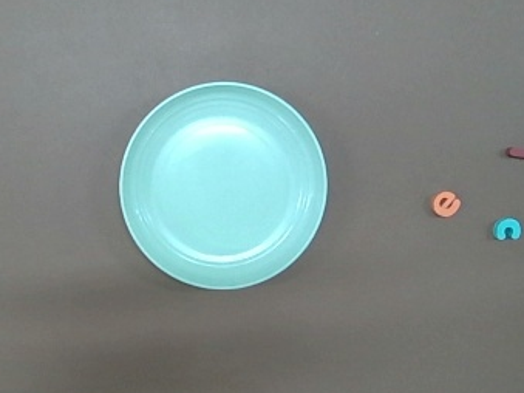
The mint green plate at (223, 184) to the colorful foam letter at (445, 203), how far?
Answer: 22.4 cm.
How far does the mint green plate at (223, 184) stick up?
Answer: 2.0 cm.
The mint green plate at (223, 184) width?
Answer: 19.7 cm.
